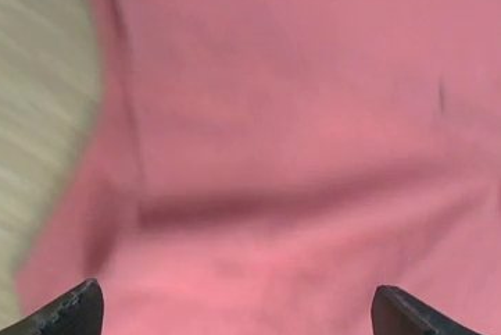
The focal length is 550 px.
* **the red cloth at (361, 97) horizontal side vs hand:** Right.
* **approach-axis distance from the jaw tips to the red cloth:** 6 inches.
